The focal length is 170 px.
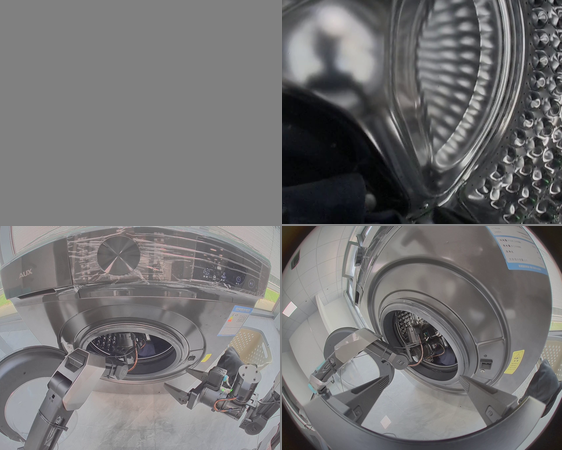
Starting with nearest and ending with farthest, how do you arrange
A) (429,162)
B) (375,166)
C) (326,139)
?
(326,139)
(375,166)
(429,162)

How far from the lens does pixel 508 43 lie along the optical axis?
0.235 metres

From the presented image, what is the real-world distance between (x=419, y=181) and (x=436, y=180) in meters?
0.032

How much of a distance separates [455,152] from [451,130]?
0.034 metres

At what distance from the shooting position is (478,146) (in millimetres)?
261

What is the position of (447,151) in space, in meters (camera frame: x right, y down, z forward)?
(0.035, 0.052, 0.239)

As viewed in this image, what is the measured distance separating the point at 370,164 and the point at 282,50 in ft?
0.450

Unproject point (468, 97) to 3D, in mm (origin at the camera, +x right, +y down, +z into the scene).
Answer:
(62, -19, 239)

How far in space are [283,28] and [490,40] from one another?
234 millimetres

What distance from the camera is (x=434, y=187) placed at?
238 mm

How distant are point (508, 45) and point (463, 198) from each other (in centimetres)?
22.4

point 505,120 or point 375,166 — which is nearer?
point 375,166

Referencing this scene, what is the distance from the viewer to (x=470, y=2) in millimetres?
197

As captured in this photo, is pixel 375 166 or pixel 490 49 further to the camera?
pixel 490 49

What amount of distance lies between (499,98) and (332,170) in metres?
0.239

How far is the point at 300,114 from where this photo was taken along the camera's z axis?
4.82 inches

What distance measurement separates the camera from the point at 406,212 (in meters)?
0.224

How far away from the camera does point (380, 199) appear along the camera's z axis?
0.661ft

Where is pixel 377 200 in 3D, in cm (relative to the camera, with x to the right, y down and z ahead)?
(-5.1, 11.4, 20.1)

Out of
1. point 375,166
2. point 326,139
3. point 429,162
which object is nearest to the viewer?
point 326,139

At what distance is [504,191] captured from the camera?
0.231 m

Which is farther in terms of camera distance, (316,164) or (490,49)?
(490,49)

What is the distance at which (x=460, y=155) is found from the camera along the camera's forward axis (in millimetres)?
252
